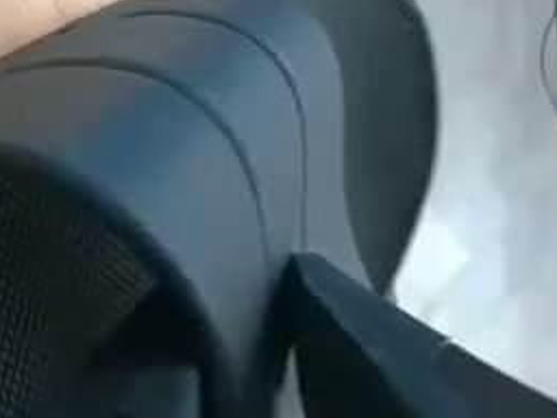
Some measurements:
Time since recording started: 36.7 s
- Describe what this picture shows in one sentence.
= A close, slightly blurry view of a dark slide sandal with a wide curved strap, with a dark gripper finger touching the strap and a pale grey surface behind.
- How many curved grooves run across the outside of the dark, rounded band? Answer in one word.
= Two
- How far apart are point x=131, y=105 and point x=455, y=164 in real space, point to point? I need it in inches. Just the number.
= 95.0
- Estimate how far from the lens point x=449, y=9 is. I need it in inches. Just the number.
= 91.1
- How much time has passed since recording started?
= 36.7 seconds have passed since recording started.
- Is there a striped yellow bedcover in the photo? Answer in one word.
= No
- Please estimate how far point x=131, y=173 lies from the black slide located at x=140, y=188. I need it in inches. Just the number.
= 0.1
- Camera distance of point x=131, y=173? I need it in inches. Just the number.
= 3.5
